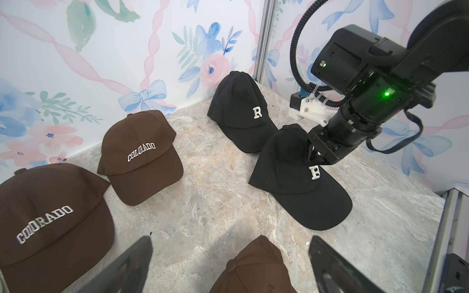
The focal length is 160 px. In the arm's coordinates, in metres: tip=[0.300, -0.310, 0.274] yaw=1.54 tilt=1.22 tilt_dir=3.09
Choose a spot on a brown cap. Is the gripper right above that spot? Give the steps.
Brown cap: at (253, 269)
Where the gripper would land: (224, 281)
Gap right in the image ≈ 0.041 m
Gap up in the image ≈ 0.012 m
Image right, in the arm's axes = (cos(yaw), sin(yaw)) = (cos(1.54), sin(1.54)) = (0.031, 1.000)
Image up, in the arm's axes = (-sin(yaw), cos(yaw)) = (-1.000, 0.031)
Move = gap right × image right + gap up × image up = 0.041 × (0.031, 1.000) + 0.012 × (-1.000, 0.031) = (-0.011, 0.041) m
Target = tip + move = (0.300, -0.310) + (-0.011, 0.041) = (0.289, -0.269) m
Length of the move = √((-0.011)² + 0.041²) = 0.042 m
Lined up (within 0.02 m)? 0.042 ≥ 0.02, so no
